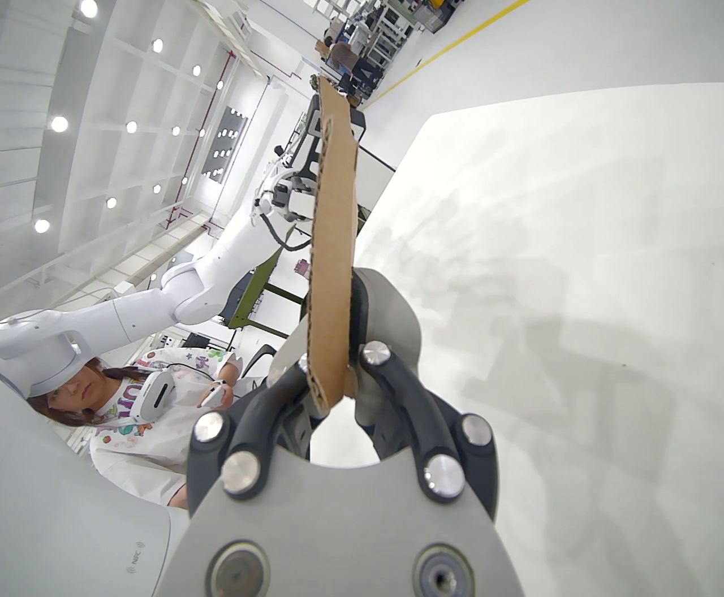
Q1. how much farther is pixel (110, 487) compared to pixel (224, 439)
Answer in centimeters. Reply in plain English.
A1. Roughly 31.0 centimeters farther from the camera.

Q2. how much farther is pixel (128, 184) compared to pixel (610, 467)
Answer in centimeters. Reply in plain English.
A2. Roughly 478.8 centimeters farther from the camera.

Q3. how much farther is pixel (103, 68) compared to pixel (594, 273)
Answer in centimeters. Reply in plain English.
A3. Roughly 323.7 centimeters farther from the camera.

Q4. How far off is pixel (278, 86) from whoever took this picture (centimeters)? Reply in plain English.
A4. About 509.1 centimeters from the camera.

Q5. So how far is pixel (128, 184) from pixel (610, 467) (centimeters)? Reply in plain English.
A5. Somewhere around 687.0 centimeters.

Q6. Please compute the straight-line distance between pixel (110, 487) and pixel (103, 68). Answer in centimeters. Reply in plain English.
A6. I get 556.7 centimeters.

